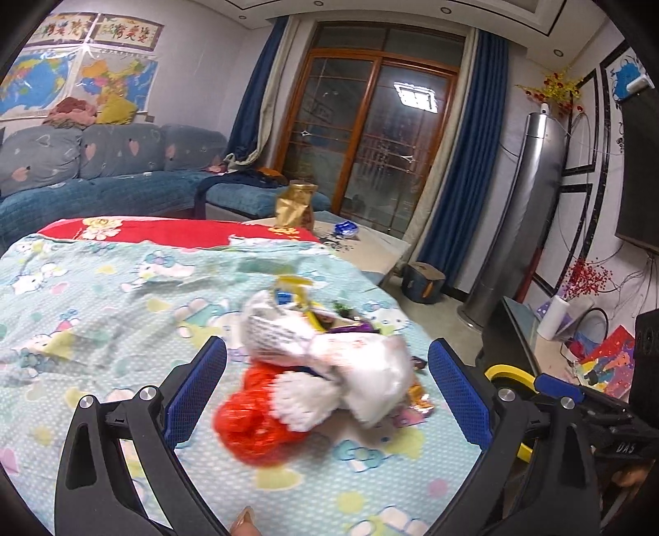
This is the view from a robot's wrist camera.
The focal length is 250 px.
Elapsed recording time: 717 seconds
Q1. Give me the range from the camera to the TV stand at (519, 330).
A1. 0.85m

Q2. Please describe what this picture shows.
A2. A gripper is positioned before a pile of plastic bags on a patterned cloth, with a blue sofa, wall maps, blue curtains and a glass sliding door in the background.

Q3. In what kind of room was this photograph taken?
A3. The photograph was taken in a living room.

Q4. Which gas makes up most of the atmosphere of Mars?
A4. Carbon dioxide

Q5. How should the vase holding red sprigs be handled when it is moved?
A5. Grip gently and keep upright

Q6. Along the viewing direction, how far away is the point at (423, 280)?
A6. 1.79m

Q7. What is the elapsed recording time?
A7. The elapsed recording time is 717 seconds.

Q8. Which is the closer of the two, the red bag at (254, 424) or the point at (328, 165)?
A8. the red bag at (254, 424)

